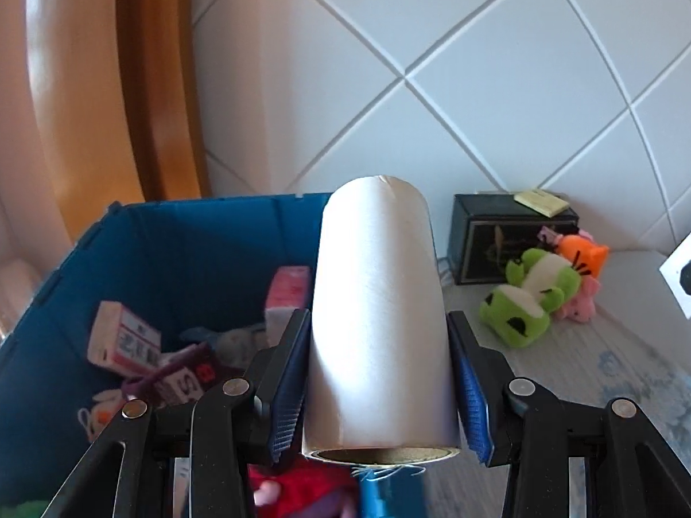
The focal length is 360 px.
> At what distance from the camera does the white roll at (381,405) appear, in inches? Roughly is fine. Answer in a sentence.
From the viewpoint of this photo, the white roll at (381,405) is 3 inches away.
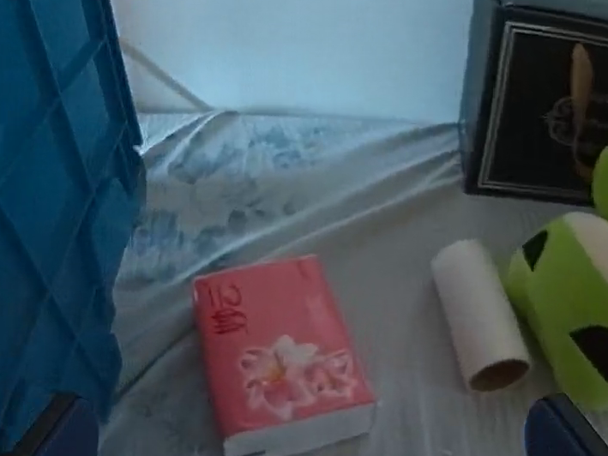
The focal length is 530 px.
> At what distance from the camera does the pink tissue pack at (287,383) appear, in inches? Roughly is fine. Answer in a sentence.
From the viewpoint of this photo, the pink tissue pack at (287,383) is 11 inches away.
